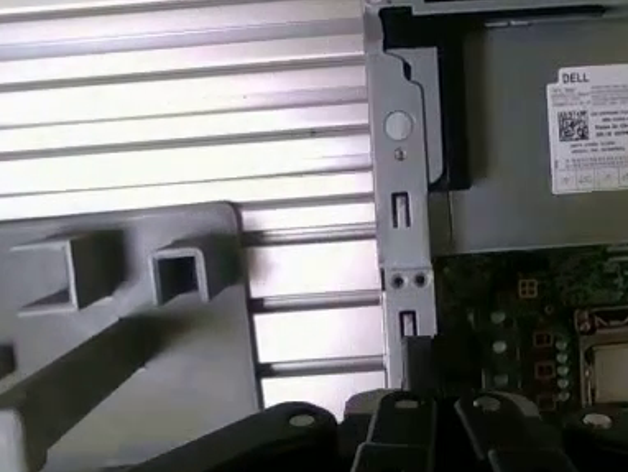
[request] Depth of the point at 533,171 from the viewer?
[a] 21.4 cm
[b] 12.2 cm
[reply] a
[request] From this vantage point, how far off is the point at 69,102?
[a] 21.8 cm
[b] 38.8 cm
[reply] b
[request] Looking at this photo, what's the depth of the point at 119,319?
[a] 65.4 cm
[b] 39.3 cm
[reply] b
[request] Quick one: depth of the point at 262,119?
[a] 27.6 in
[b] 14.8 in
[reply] b
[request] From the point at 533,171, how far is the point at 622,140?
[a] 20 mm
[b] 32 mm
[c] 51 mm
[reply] b
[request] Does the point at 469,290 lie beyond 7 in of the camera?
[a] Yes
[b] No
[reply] a
